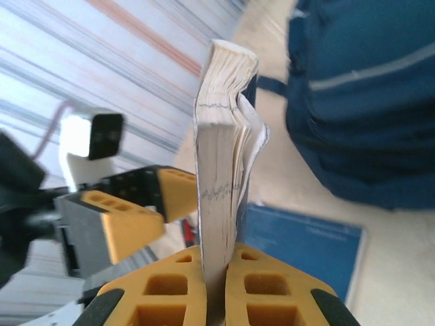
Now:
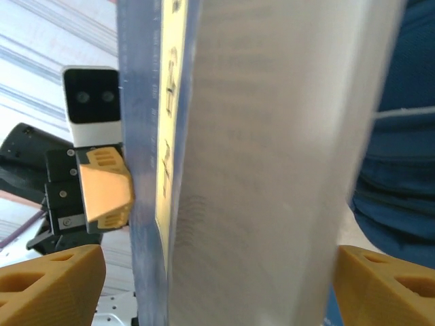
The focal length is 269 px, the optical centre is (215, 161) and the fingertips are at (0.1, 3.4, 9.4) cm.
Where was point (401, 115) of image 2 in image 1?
[354, 78]
